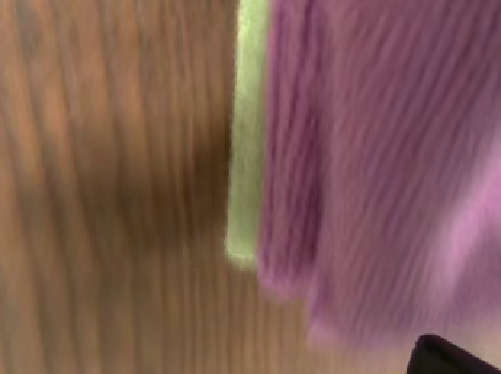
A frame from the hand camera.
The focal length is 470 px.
Query: Determine the left-right offset of the green strip @ <251, 103> from the fingertips.
Result: 0.8in to the right.
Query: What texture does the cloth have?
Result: ribbed and fuzzy
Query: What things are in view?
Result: Purple fabric, a light green fabric edge, a brown wooden surface and a bit of something black at the bottom edge.
Query: What is the forward (approach-axis) distance from the jaw tips to the green strip @ <251, 103>?
Result: 2.8in.
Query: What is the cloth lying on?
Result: The cloth is lying on a brown wood-grain surface.
